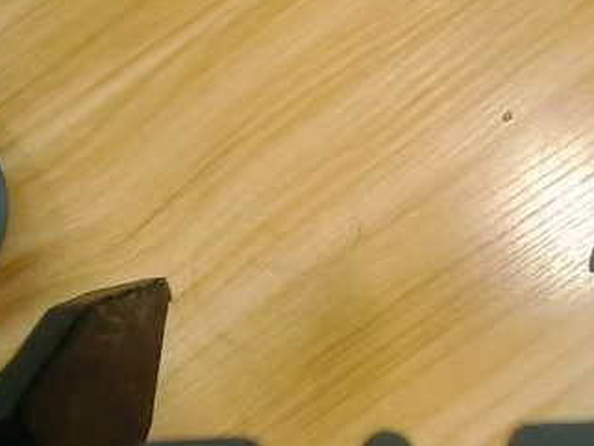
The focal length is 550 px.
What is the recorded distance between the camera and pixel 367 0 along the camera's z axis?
21.0 cm

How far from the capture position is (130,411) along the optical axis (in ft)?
0.336

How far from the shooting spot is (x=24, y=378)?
0.081 metres

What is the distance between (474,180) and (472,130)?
0.018 meters

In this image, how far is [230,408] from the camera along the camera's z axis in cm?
20.4

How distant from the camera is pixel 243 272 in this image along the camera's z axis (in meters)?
0.207

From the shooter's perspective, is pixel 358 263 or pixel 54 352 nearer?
pixel 54 352

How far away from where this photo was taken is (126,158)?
0.212 m

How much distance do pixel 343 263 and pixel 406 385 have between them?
53 mm

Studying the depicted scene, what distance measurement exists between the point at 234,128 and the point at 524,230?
11.4 cm

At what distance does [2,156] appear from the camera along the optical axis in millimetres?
215

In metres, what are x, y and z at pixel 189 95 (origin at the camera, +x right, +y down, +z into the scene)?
(-0.037, -0.044, 0.212)

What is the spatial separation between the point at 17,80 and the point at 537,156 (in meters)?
0.188

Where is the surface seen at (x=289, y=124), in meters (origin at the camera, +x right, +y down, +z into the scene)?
(-0.002, -0.035, 0.209)

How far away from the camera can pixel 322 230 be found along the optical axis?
0.206 meters

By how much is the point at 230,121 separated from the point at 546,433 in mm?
177

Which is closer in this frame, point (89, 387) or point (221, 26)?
point (89, 387)

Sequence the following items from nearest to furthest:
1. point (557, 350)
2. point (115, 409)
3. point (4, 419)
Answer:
point (4, 419)
point (115, 409)
point (557, 350)

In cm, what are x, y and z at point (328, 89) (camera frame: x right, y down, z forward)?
(1.2, -4.7, 20.9)

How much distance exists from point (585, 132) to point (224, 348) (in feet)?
0.517

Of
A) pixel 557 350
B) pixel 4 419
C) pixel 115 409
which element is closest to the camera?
pixel 4 419

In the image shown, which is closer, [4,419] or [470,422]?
[4,419]

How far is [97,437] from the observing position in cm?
9.1
